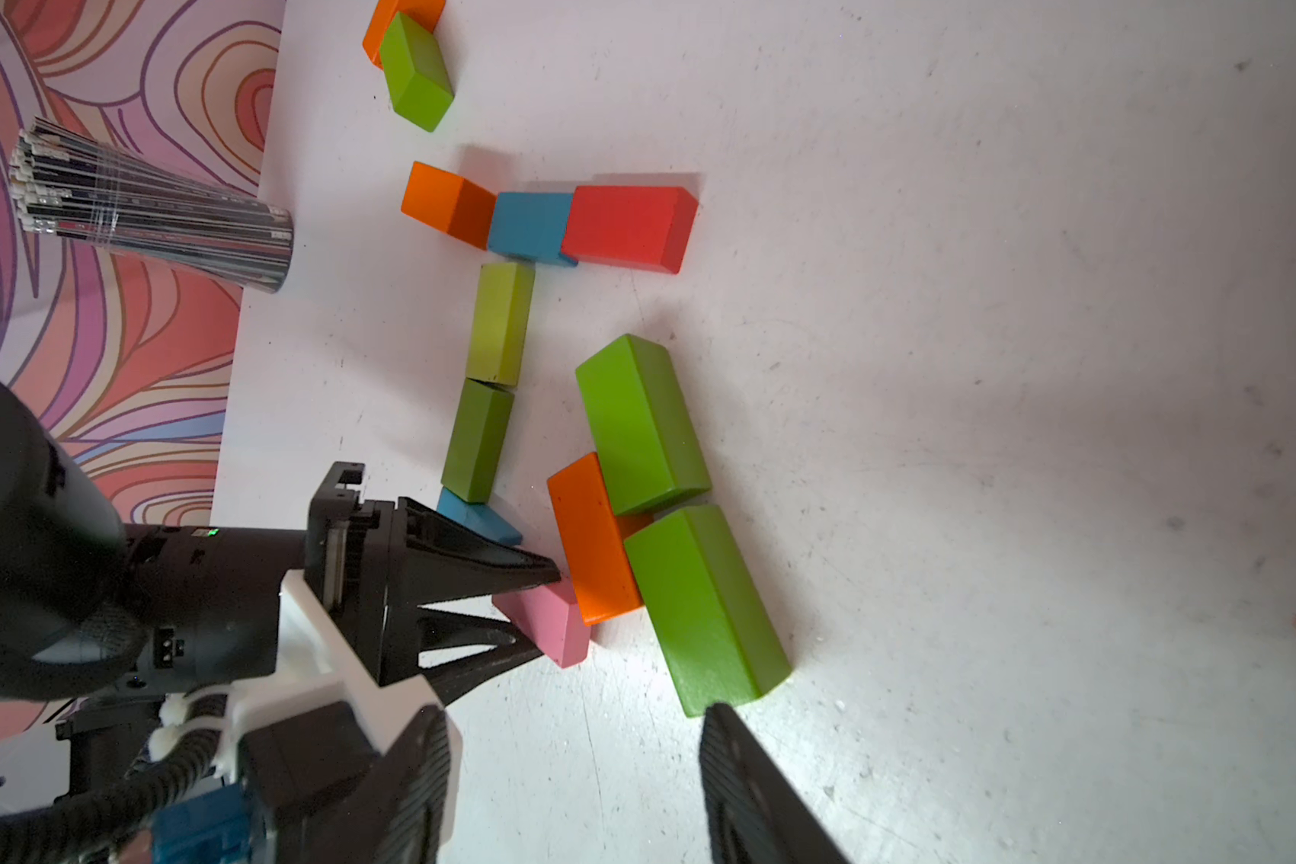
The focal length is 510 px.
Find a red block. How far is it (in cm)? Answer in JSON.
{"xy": [626, 223], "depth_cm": 22.1}
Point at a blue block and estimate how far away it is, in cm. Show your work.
Location: (529, 217)
Opposite edges: (532, 261), (533, 194)
Span in pixels = sqrt((533 - 532)**2 + (261 - 194)**2) = 67 px
Physical span ~ 3.3 cm
Distance = focal length * physical span / span in pixels = 510 * 3.3 / 67 = 25.1 cm
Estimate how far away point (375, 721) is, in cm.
13.5
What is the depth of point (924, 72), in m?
0.16
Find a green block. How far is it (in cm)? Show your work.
Location: (697, 588)
Opposite edges: (654, 627), (756, 590)
Span in pixels = sqrt((756 - 654)**2 + (627 - 590)**2) = 109 px
Physical span ~ 3.8 cm
Distance = focal length * physical span / span in pixels = 510 * 3.8 / 109 = 17.8 cm
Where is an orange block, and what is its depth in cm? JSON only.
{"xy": [590, 531], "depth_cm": 20.7}
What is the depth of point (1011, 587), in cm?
14.2
